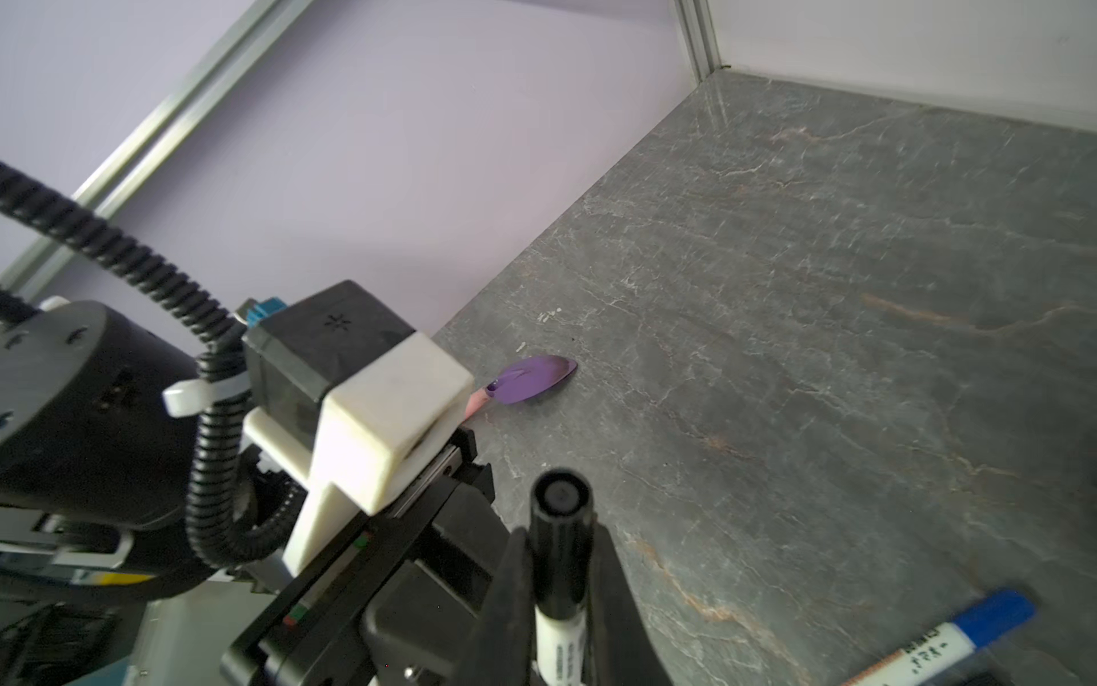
Would you mind estimating how wide the black cap at pixel (561, 498) is? Answer: About 0.5 inches.
In this picture, how far from the camera is the purple trowel? Answer: About 17.7 inches.
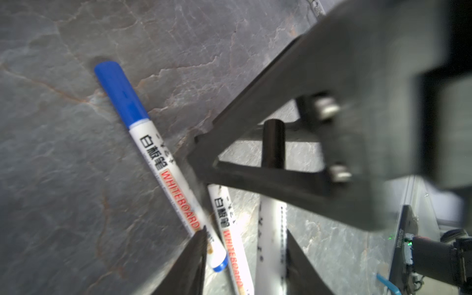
In this picture, how far from the camera is the white pen at pixel (109, 72)? Answer: About 3.6 inches.
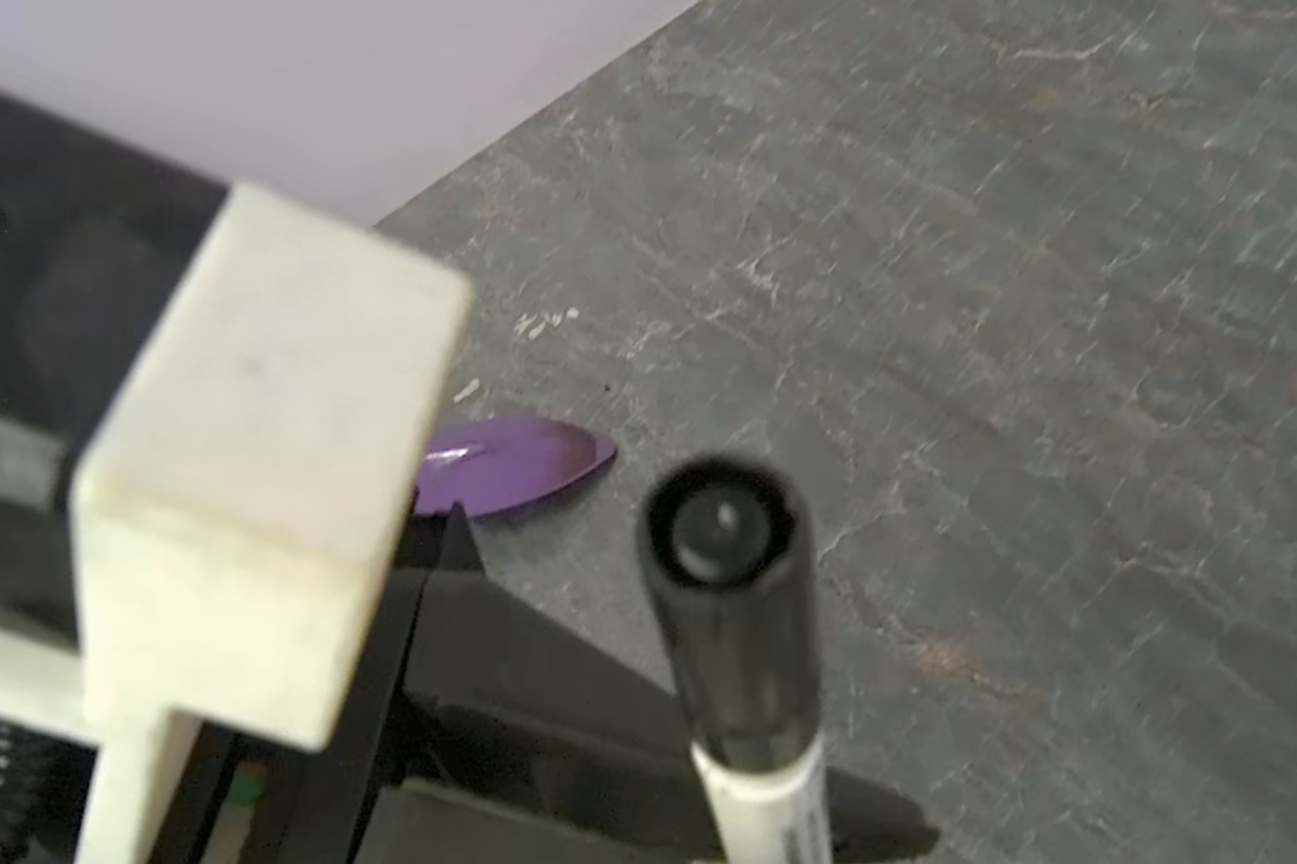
In this picture, how far from the camera is the purple trowel? Answer: About 17.4 inches.
